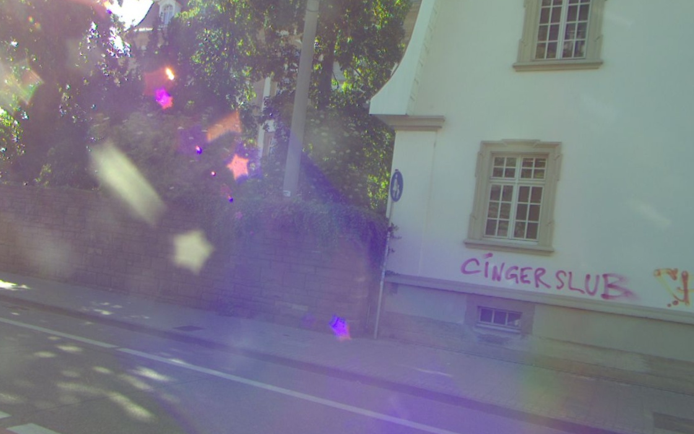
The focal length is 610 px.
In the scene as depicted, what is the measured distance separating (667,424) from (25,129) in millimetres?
19640

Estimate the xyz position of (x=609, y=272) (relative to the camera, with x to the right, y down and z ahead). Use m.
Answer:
(4.46, 0.95, 11.22)

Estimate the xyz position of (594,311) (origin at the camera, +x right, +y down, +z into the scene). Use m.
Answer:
(4.18, 1.58, 11.07)

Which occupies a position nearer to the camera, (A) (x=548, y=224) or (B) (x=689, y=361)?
(B) (x=689, y=361)

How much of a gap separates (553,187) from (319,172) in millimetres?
7545

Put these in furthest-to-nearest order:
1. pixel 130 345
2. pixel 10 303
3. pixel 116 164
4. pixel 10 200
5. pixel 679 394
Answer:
pixel 10 200 → pixel 116 164 → pixel 10 303 → pixel 679 394 → pixel 130 345

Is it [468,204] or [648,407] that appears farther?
[468,204]

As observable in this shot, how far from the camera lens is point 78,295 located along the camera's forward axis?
42.6 ft

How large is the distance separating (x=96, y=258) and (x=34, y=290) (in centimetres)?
185

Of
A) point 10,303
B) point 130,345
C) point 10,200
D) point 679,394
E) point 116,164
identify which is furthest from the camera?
point 10,200

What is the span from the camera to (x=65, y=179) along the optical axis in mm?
16370

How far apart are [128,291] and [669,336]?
11.0m

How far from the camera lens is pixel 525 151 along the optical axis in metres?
11.9

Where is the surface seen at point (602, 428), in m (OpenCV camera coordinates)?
(2.96, 2.39, 7.50)

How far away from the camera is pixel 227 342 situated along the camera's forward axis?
9.72 m

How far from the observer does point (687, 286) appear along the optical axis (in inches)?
425

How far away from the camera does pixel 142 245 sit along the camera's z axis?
14.0 m

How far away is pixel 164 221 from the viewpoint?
13864 millimetres

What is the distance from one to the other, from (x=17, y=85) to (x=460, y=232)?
53.2 feet

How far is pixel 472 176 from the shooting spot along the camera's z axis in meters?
12.2

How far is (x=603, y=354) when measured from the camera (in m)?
11.0

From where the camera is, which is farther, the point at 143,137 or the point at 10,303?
the point at 143,137

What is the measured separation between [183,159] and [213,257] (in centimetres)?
276
